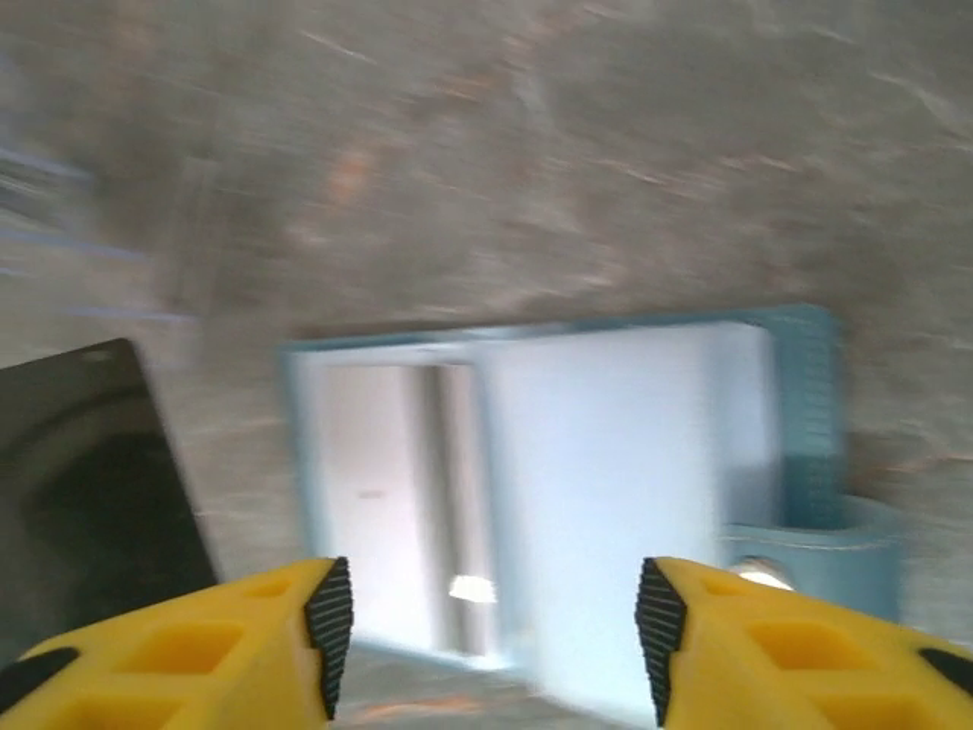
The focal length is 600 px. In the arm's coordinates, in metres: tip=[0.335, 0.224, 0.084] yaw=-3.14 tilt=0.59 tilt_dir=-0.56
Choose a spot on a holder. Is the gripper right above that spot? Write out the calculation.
Holder: pixel (608, 487)
Where the gripper would land: (612, 473)
Gap right in the image ≈ -0.001 m
Gap up in the image ≈ -0.004 m
Image right, in the arm's axes = (cos(yaw), sin(yaw)) = (cos(-3.14), sin(-3.14)) = (-1.000, -0.002)
Image up, in the arm's axes = (-sin(yaw), cos(yaw)) = (0.002, -1.000)
Move = gap right × image right + gap up × image up = -0.001 × (-1.000, -0.002) + (-0.004) × (0.002, -1.000) = (0.001, 0.004) m
Goal = tip + move = (0.335, 0.224) + (0.001, 0.004) = (0.336, 0.228) m
Distance to move = √(0.001² + 0.004²) = 0.004 m
Lined up (within 0.02 m)? 0.004 < 0.02, so yes
